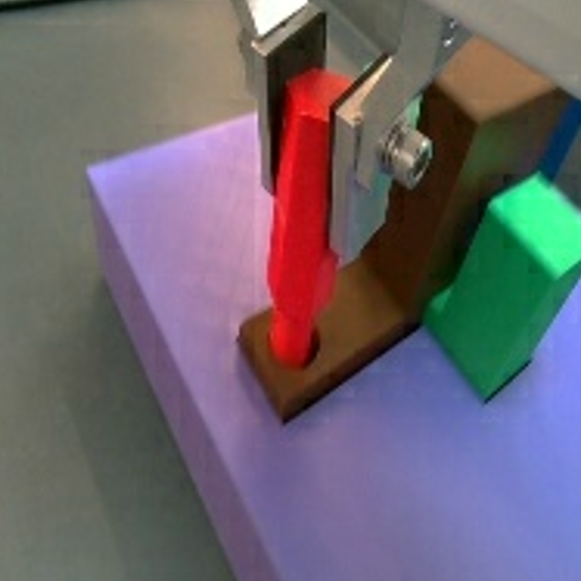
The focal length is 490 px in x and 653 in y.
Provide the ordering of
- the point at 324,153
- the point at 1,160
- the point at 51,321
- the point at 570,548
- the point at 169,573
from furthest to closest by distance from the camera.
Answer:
the point at 1,160
the point at 51,321
the point at 169,573
the point at 570,548
the point at 324,153

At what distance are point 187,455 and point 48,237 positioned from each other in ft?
0.450

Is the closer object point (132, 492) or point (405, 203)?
point (405, 203)

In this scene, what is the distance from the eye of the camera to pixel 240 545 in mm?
172

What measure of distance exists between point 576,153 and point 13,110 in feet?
1.271

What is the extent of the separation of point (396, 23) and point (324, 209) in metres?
0.350

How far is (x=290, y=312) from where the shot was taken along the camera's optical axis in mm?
170

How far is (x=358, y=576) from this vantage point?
0.150 m

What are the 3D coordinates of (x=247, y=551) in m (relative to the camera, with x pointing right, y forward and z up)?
(-0.015, 0.168, -0.068)

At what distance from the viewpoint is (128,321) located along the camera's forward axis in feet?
0.775

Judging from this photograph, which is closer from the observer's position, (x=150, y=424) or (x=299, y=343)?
(x=299, y=343)

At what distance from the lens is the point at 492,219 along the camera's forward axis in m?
0.168

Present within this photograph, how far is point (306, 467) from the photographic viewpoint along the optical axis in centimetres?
16.7

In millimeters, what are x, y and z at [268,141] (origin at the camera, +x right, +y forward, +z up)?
(-6, 140, 32)

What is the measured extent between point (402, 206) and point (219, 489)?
10.4 centimetres

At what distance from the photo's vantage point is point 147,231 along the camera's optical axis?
0.698 ft

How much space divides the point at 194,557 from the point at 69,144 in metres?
0.221

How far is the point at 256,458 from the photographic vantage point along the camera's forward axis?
0.543 ft

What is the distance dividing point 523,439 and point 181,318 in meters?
0.138

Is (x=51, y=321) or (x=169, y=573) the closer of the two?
(x=169, y=573)

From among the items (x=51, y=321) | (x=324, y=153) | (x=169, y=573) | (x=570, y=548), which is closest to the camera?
(x=324, y=153)

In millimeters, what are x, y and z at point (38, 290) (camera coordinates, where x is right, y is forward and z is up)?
(-132, 254, 0)

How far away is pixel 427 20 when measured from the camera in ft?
0.302
